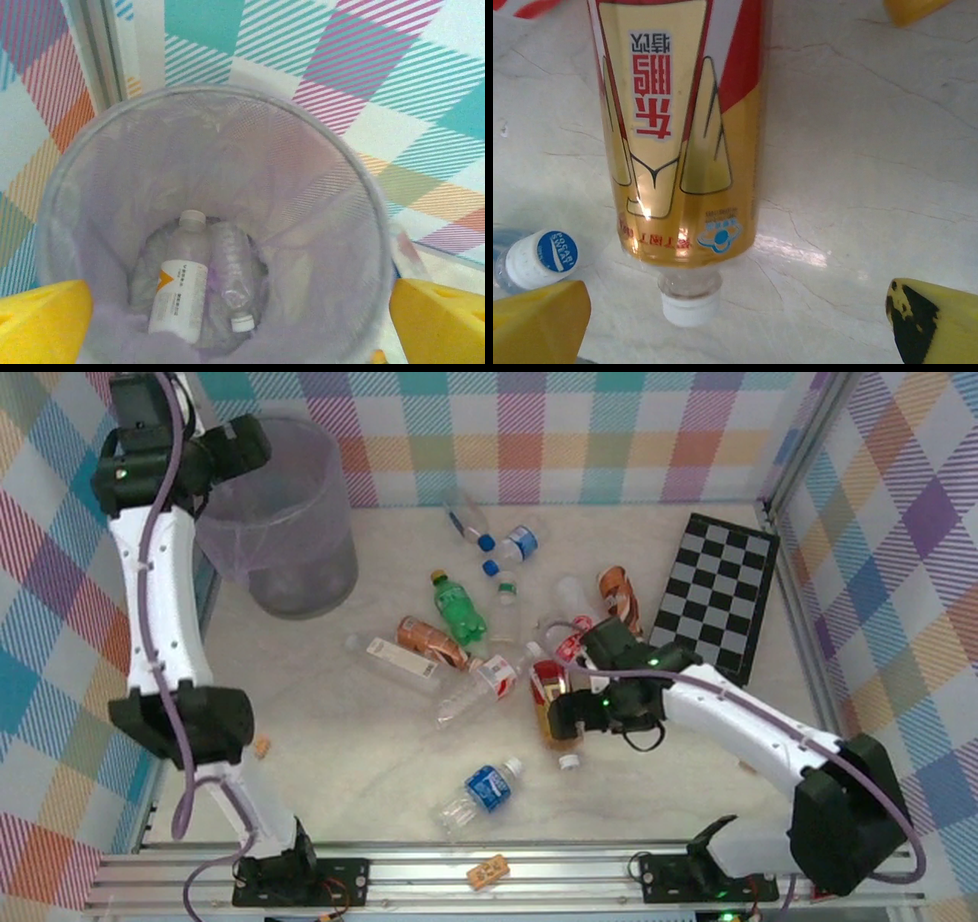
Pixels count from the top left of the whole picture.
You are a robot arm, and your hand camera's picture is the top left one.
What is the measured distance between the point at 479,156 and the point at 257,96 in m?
0.319

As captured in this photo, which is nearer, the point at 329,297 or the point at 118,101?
the point at 329,297

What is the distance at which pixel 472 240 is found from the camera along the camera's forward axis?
0.545 meters

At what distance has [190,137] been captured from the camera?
311 mm

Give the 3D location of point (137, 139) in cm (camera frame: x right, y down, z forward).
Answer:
(-9.0, -3.8, 26.5)

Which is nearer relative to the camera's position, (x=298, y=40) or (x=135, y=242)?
(x=298, y=40)

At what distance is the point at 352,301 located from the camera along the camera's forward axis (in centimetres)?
22.9

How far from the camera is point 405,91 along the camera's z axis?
13.41 inches

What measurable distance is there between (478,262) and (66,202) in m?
0.733

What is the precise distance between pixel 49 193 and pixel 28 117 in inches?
6.43

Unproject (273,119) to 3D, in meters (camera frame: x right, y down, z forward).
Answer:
(0.035, -0.063, 0.297)

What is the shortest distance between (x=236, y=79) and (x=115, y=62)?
6.54 inches

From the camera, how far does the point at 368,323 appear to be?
20.7 cm

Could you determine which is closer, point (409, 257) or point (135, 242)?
point (135, 242)

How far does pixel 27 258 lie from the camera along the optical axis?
1.292 ft

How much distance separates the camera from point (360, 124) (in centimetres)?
39.6

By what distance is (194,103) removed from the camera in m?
0.282
